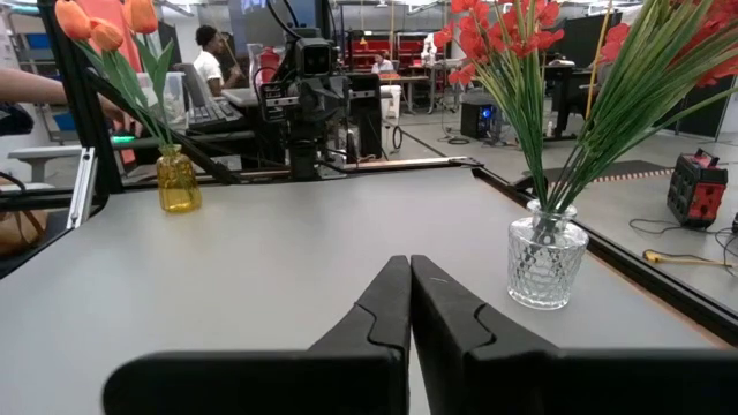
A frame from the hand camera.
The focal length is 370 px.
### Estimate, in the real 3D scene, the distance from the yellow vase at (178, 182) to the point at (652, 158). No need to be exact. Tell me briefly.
About 211 inches apart.

